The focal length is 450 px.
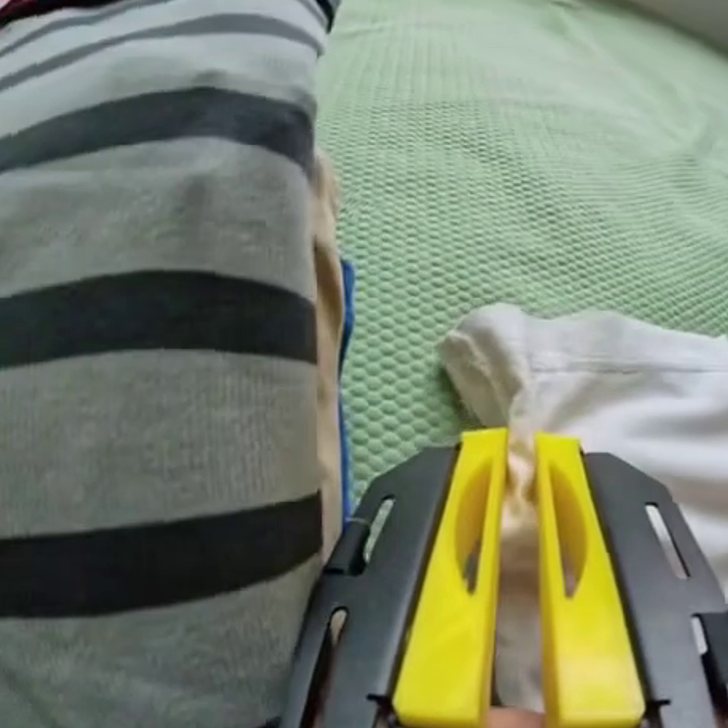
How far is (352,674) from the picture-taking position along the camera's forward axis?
0.062 meters

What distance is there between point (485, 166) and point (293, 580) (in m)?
0.270

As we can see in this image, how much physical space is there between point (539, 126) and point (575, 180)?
0.071 metres

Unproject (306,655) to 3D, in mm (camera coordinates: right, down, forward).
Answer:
(-13, 48, 68)

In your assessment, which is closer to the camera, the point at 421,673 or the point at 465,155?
the point at 421,673

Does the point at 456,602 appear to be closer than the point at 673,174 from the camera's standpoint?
Yes

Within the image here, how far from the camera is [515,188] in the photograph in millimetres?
260

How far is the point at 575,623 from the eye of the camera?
0.198 feet

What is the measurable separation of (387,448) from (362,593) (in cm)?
9.7

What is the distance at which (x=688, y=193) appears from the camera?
11.55 inches

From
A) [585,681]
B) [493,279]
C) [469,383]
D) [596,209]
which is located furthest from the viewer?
[596,209]

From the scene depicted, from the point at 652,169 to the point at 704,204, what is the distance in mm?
53

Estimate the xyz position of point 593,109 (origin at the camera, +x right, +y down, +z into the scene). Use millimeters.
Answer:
(185, -247, 351)

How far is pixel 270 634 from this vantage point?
0.216 feet

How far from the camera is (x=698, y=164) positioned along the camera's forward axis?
329 mm

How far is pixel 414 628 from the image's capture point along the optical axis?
68 millimetres

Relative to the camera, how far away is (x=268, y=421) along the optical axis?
0.236 feet

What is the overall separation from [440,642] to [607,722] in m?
0.030

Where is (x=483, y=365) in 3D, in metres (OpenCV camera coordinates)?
(0.049, 0.000, 0.184)

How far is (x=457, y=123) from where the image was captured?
0.295 meters

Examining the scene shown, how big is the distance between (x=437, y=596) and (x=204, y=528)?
0.042m

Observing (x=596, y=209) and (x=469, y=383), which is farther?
(x=596, y=209)

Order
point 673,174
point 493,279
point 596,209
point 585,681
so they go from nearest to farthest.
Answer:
1. point 585,681
2. point 493,279
3. point 596,209
4. point 673,174
